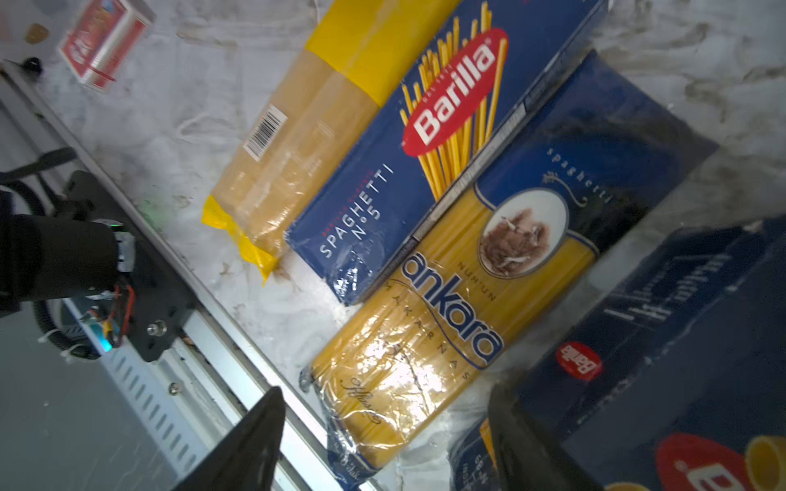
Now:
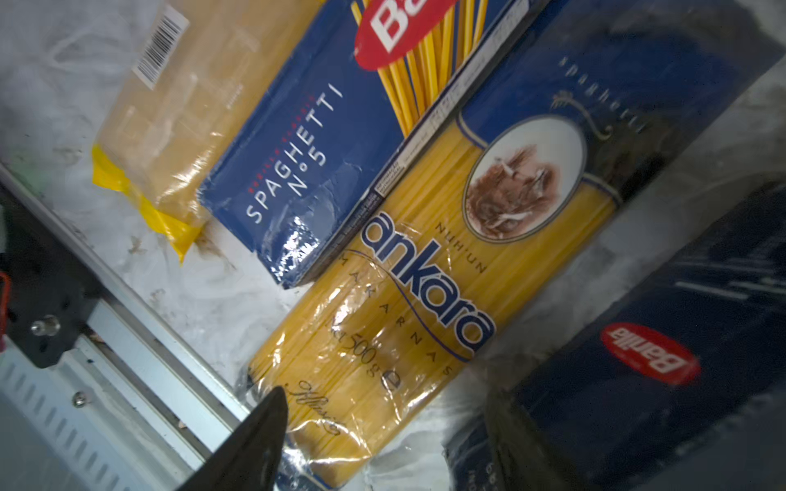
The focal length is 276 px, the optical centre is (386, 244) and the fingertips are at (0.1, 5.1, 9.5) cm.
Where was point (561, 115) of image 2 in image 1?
[549, 188]
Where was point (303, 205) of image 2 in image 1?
[362, 246]
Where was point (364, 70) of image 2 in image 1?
[408, 156]
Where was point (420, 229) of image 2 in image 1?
[445, 266]
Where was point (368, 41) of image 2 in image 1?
[412, 137]
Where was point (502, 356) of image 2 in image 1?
[511, 369]
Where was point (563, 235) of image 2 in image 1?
[554, 274]
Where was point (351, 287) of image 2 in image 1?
[393, 308]
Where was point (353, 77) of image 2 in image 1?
[400, 159]
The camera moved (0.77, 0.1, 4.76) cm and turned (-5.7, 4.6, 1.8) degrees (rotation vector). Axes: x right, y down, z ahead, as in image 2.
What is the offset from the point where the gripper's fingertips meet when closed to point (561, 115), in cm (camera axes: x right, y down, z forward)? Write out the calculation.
Same point in image 1: (549, 188)
Lens distortion: small
Without the rotation = (549, 188) rotated by (5.7, -4.6, -1.8) degrees = (522, 157)
Parallax in y = 157 - 115 = 42 px
Pixels from centre = 157 - 244 = -87 px
Depth = (focal length · move down - pixels from centre · move ahead) / parallax = (276 · 0.1 - (-87) · 4.76) / 42 = (27.6 - (-414.12)) / 42 = 441.72 / 42 = 10.5 cm
Right of the camera ≈ 6.7 cm
Down from the camera ≈ -4.6 cm
Offset = (right, down, depth) - fingertips = (6.7, -4.6, 10.5) - (0.1, 5.1, 9.5) = (6.6, -9.7, 1.0) cm
Is that point where the fingertips would close? no
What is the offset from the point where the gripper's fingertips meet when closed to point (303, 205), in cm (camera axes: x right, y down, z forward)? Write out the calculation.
Same point in image 1: (362, 246)
Lens distortion: small
Without the rotation = (362, 246) rotated by (5.7, -4.6, -1.8) degrees = (339, 219)
Parallax in x = 339 - 303 = 36 px
Pixels from centre = 339 - 386 = -47 px
Depth = (focal length · move right - pixels from centre · move ahead) / parallax = (276 · 0.77 - (-47) · 4.76) / 36 = (212.52 - (-223.72)) / 36 = 436.24 / 36 = 12.1 cm
Right of the camera = (x - centre x) · depth / focal length = (303 - 386) · 12.1 / 276 = -3.6 cm
Down from the camera = (y - centre y) · depth / focal length = (205 - 244) · 12.1 / 276 = -1.7 cm
Offset = (right, down, depth) - fingertips = (-3.6, -1.7, 12.1) - (0.1, 5.1, 9.5) = (-3.7, -6.8, 2.6) cm
Is that point where the fingertips would close? no
